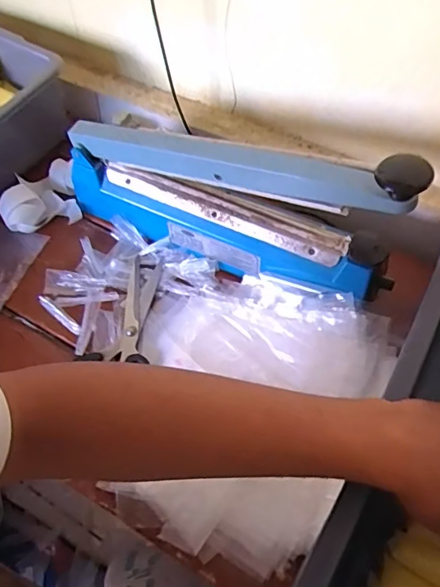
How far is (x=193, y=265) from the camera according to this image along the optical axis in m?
0.612

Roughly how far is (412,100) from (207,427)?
0.437 meters

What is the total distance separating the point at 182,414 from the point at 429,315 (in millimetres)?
220

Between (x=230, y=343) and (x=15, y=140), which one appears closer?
(x=230, y=343)

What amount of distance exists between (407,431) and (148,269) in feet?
1.266

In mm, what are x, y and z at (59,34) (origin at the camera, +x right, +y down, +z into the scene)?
(-245, -393, 739)

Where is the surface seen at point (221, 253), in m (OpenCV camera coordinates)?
(0.002, -0.049, 0.595)

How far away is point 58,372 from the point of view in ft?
1.087

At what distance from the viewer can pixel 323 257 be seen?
20.91 inches

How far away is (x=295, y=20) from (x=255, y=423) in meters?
0.477

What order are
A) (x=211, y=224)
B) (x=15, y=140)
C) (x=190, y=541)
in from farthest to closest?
(x=15, y=140), (x=211, y=224), (x=190, y=541)

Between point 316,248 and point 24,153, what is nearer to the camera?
point 316,248

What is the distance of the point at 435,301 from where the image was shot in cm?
40.7

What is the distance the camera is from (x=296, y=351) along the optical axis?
529 millimetres

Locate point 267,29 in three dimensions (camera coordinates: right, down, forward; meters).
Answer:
(0.057, -0.316, 0.586)

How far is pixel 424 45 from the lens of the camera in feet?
1.656

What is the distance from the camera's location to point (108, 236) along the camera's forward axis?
2.131ft

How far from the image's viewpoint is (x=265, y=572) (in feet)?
1.488

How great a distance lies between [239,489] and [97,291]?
284 mm

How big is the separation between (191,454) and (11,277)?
413 millimetres

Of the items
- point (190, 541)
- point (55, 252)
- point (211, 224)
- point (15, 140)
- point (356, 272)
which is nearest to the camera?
point (190, 541)

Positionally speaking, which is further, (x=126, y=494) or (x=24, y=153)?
(x=24, y=153)

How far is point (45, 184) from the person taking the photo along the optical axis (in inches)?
27.44
